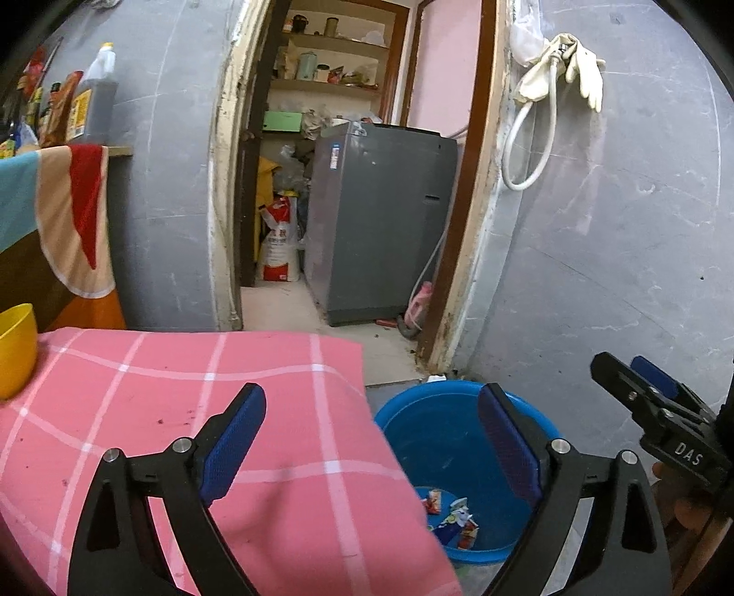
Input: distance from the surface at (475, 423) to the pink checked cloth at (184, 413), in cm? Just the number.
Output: 40.0
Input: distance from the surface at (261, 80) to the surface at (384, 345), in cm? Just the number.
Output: 142.0
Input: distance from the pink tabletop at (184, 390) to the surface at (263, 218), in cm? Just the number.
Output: 140.2
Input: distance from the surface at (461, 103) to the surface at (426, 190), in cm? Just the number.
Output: 48.4
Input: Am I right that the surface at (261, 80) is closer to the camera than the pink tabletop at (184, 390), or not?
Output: no
